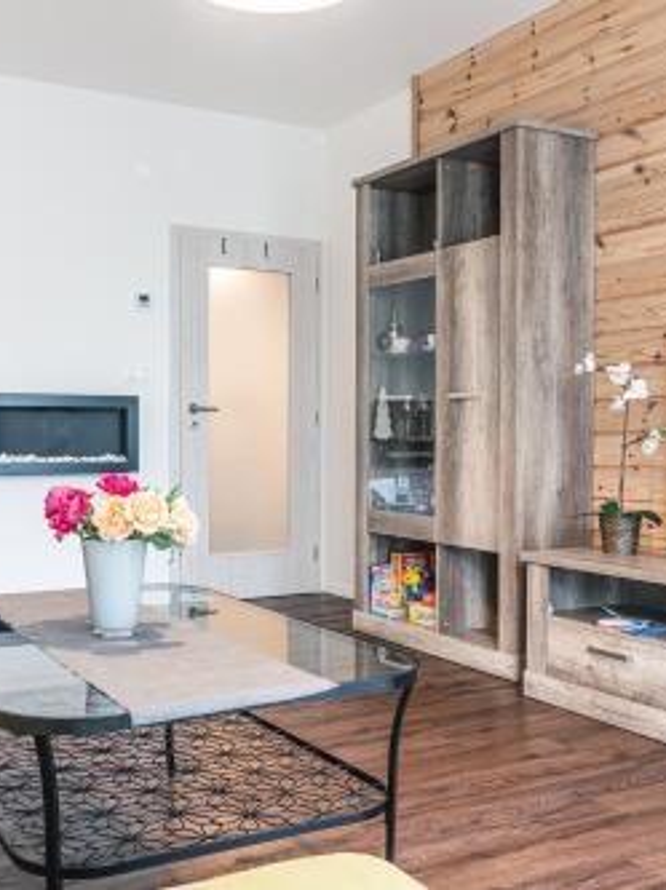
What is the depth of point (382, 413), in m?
4.506
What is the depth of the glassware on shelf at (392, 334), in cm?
448.8
